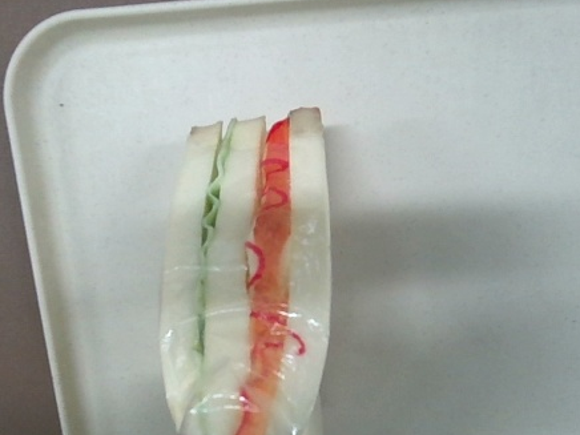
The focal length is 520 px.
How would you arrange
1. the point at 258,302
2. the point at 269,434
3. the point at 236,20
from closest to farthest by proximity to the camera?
the point at 269,434 → the point at 258,302 → the point at 236,20

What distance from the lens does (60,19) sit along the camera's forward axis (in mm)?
199

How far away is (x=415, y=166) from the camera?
21.4 centimetres

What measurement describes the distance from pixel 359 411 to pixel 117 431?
112 millimetres

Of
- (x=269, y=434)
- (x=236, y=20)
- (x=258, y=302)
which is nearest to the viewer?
(x=269, y=434)

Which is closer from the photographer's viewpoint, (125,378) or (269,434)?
(269,434)

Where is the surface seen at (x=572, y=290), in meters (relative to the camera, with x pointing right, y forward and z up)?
(0.121, 0.220, -0.032)

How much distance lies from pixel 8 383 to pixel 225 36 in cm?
18.2

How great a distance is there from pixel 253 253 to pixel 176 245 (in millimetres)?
24

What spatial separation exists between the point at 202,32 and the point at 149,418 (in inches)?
6.61

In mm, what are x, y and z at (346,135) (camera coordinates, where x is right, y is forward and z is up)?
(23, 212, 33)

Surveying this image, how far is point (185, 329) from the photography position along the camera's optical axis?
137 mm

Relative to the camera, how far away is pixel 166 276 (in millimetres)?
148

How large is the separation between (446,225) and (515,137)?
4.4 centimetres

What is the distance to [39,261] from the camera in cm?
21.0

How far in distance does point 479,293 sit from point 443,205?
0.042 m

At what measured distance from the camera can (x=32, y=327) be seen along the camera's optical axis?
0.226 m

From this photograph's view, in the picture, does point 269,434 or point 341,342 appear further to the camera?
point 341,342

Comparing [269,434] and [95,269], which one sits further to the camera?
[95,269]

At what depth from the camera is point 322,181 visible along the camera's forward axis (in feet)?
0.541

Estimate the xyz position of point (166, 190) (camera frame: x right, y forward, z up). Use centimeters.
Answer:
(-5.1, 21.6, 1.1)

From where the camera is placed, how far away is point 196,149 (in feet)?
0.590

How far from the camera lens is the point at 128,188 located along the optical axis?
8.50 inches
